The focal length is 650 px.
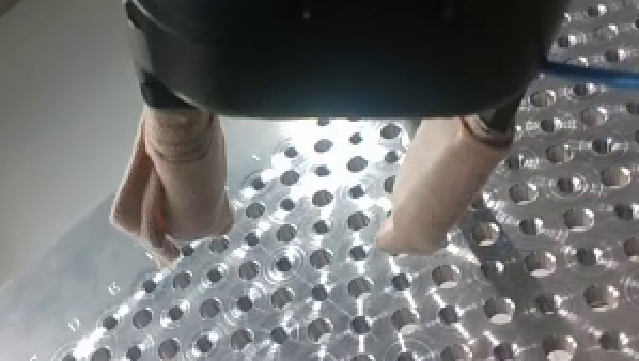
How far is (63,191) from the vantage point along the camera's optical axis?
1437mm

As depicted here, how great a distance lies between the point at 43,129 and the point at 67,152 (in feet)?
0.515

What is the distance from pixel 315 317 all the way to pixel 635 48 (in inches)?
6.10

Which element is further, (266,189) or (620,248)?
(266,189)

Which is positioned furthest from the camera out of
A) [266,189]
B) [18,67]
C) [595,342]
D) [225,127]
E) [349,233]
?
[18,67]

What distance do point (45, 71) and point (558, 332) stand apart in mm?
1865

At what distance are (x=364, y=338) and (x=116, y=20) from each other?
1.839 metres

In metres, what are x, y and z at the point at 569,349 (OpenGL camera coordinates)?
(0.070, -0.047, -0.187)

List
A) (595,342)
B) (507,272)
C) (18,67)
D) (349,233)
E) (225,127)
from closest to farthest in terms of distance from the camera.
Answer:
(595,342)
(507,272)
(349,233)
(225,127)
(18,67)

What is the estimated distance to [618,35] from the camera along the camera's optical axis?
257 mm

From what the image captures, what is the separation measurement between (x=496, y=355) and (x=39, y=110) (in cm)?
171.1

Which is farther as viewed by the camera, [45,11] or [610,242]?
[45,11]

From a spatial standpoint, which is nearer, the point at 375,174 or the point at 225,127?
the point at 375,174

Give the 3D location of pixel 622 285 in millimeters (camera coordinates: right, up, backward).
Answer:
(87, -30, -194)

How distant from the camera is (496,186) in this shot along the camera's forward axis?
230 millimetres

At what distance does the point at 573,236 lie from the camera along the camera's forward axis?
8.23 inches

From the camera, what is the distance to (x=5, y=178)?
1.540 m

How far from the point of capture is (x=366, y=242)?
0.764 ft

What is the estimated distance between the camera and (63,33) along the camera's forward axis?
192.9cm

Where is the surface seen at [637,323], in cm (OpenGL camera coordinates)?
(8.7, -3.9, -18.6)

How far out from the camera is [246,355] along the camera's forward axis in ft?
0.716

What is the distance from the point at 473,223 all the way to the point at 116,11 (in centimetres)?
187.1

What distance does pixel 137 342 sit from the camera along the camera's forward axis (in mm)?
236
